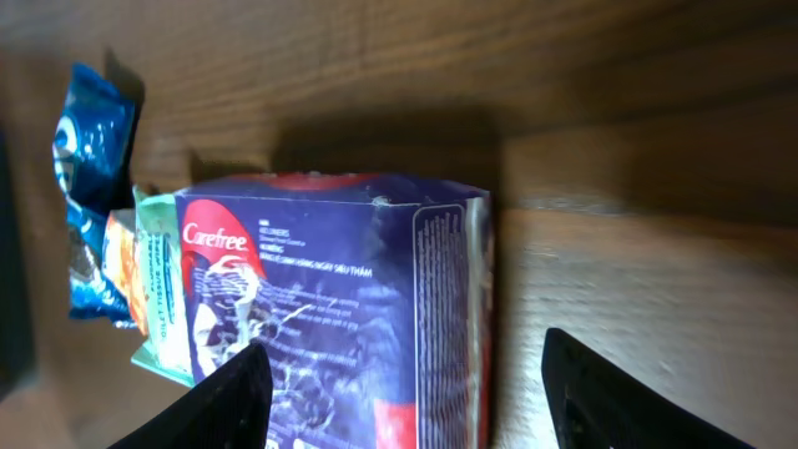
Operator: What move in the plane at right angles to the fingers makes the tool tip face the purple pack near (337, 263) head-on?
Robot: 0.7 inches left and 0.4 inches up
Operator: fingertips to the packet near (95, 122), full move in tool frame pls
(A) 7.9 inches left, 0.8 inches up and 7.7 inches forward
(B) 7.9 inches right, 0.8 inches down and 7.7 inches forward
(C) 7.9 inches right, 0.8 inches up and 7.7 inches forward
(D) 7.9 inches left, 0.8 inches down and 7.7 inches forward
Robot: (A)
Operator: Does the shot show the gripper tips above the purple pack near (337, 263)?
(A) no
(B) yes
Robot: (A)
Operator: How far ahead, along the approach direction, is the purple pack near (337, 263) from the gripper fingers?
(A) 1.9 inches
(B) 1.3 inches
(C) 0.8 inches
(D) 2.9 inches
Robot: (B)
